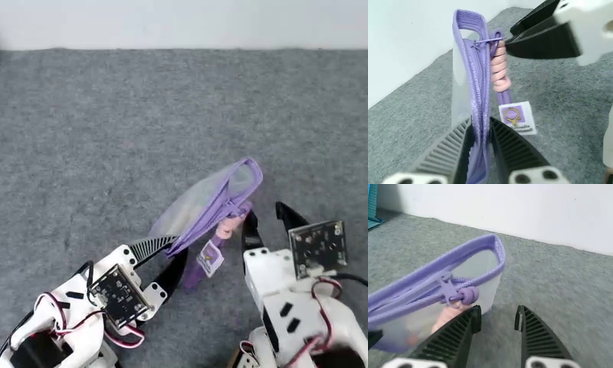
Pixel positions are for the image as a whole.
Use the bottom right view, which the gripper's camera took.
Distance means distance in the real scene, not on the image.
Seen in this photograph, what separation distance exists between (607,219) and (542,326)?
471 millimetres

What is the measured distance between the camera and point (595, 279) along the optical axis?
42.3 centimetres

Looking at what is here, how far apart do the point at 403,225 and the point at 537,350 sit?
1.859ft

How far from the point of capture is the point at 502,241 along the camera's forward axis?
50.9cm

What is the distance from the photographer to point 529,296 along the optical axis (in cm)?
36.5

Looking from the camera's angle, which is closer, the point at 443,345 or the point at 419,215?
the point at 443,345

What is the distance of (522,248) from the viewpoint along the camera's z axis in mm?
492

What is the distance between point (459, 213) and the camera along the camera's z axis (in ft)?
1.761

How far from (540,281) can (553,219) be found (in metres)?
0.195

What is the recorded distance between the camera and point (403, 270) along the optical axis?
39.1cm

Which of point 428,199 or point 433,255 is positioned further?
point 428,199

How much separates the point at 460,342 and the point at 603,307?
368 millimetres

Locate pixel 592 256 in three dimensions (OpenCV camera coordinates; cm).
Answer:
(27.9, -5.4, 49.0)

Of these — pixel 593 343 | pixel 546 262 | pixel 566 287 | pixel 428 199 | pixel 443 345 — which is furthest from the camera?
pixel 428 199

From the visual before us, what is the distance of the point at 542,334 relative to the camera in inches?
3.67

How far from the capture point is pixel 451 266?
144 millimetres

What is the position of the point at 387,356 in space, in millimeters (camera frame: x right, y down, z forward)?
(-161, 121, 258)
